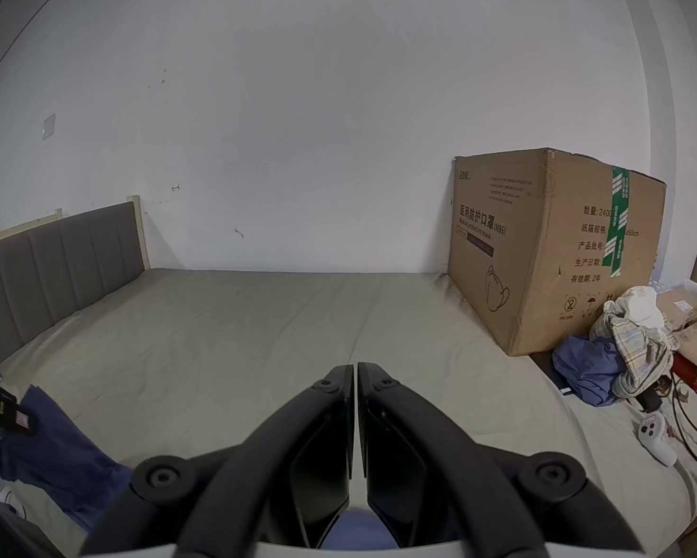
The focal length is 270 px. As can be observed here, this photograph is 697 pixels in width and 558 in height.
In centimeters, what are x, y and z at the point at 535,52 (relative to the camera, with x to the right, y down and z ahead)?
(85.7, -101.4, 72.7)

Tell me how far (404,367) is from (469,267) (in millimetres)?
487

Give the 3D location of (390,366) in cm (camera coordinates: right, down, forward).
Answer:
(9.4, 20.0, 59.1)

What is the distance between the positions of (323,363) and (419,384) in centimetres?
21.9

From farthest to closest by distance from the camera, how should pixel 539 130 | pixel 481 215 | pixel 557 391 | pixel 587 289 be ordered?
1. pixel 539 130
2. pixel 481 215
3. pixel 587 289
4. pixel 557 391

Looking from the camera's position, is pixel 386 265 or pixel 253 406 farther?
pixel 386 265

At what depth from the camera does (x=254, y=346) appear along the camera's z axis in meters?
0.66

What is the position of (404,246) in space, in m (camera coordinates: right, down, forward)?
(0.237, -0.135, 1.130)

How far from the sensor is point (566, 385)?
0.45m

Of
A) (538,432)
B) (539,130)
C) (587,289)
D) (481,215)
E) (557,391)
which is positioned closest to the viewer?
(538,432)

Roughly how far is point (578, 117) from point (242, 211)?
1684mm

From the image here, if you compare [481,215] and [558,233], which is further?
[481,215]

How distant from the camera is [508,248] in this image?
0.61 meters

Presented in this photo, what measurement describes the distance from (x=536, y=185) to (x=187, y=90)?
1397 mm

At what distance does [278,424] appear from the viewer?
69 millimetres

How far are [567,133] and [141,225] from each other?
2.18 m

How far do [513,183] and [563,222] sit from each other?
0.559 ft

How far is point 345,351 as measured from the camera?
2.131 feet

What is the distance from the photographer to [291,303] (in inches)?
34.78

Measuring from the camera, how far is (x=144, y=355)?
566 mm

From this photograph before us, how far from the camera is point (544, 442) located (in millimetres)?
341

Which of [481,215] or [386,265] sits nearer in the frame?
[481,215]

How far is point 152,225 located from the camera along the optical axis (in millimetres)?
1140
